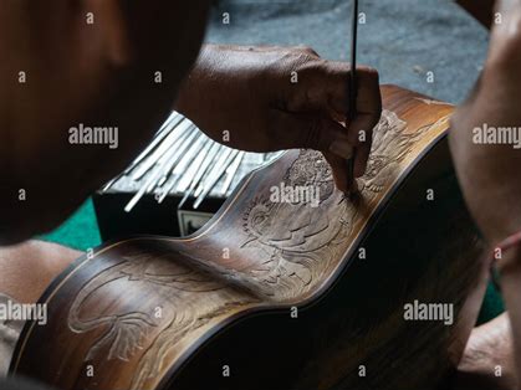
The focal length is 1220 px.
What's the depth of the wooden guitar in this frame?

about 105.4 cm

